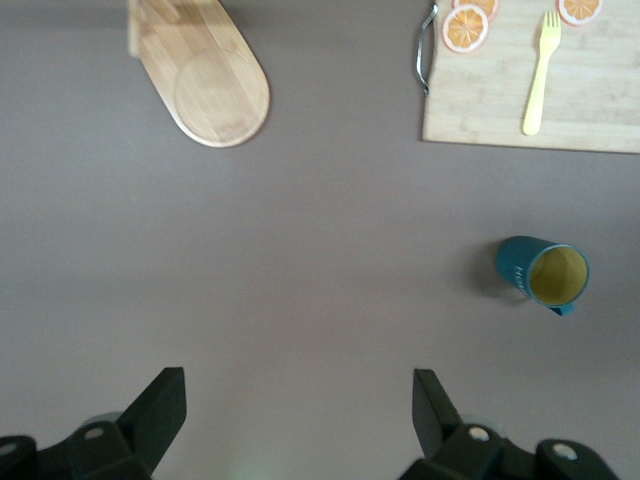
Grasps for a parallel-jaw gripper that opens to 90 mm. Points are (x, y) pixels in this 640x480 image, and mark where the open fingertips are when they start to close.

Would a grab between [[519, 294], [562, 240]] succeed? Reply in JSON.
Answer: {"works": true}

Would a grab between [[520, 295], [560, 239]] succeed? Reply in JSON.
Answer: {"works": true}

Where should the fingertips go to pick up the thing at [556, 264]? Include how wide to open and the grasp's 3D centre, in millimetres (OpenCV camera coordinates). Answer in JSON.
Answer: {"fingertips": [[529, 300], [565, 242]], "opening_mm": 90, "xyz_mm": [303, 37, 520]}

